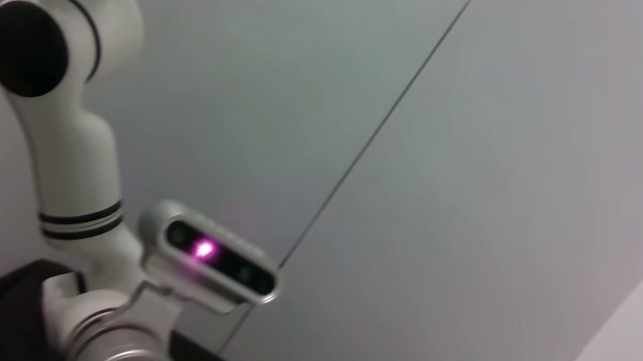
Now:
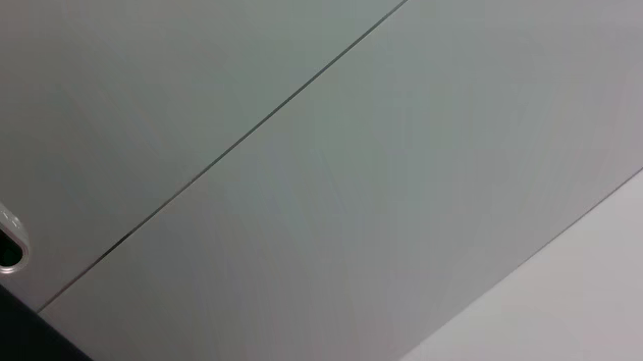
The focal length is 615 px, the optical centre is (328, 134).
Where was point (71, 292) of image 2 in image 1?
[251, 326]
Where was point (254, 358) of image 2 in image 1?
out of view
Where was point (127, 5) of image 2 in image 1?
[236, 39]
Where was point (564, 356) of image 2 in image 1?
out of view
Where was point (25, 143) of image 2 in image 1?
[178, 192]
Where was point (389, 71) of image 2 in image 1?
[504, 31]
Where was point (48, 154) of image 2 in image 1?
[200, 198]
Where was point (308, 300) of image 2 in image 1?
[482, 289]
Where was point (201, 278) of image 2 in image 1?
[368, 288]
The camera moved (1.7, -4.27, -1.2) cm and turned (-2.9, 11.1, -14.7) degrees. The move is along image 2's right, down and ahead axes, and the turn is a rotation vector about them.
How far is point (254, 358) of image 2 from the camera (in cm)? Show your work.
Same point in image 1: out of view, so can't triangulate
Estimated depth ≈ 84.8 cm
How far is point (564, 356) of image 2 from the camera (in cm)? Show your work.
Same point in image 1: out of view, so can't triangulate
Estimated depth ≈ 74.8 cm
